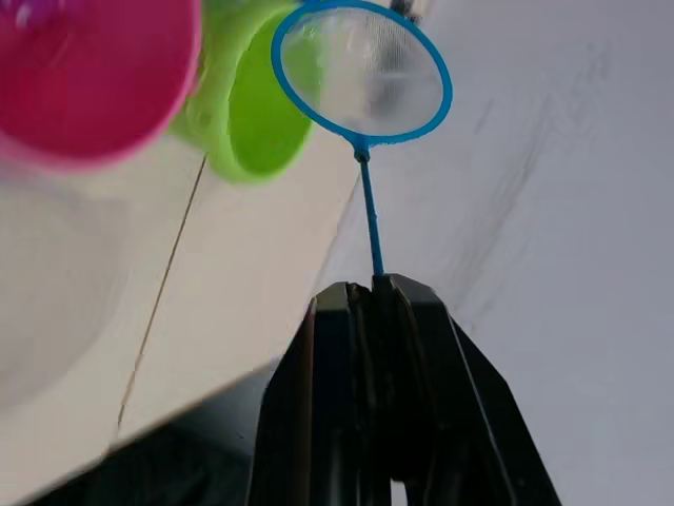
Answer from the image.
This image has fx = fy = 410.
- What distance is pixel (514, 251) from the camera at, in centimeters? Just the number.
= 64
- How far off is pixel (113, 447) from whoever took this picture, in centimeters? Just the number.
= 38
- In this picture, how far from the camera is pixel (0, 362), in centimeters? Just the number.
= 25
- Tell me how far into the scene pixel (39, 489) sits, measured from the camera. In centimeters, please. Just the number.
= 32
